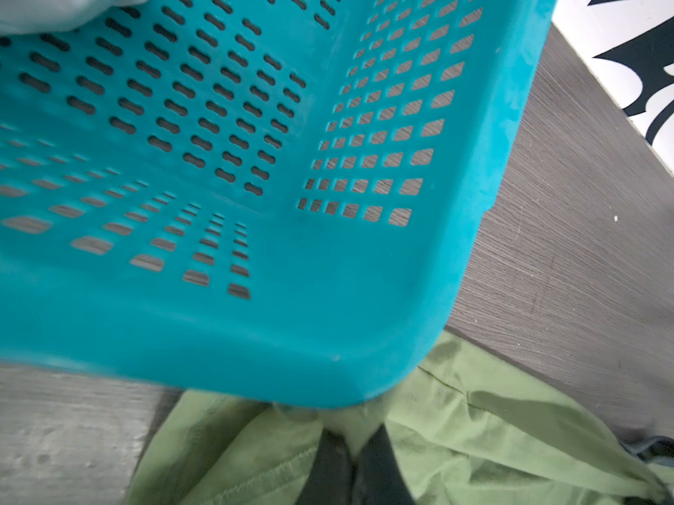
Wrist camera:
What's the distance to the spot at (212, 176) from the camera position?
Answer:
approximately 13.8 centimetres
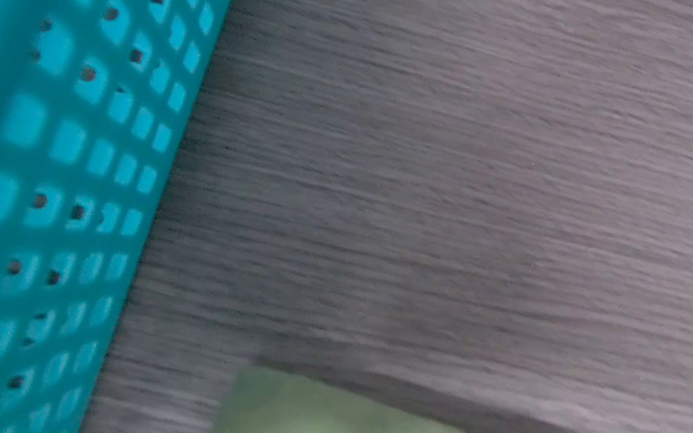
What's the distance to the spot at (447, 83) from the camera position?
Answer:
approximately 14.7 centimetres
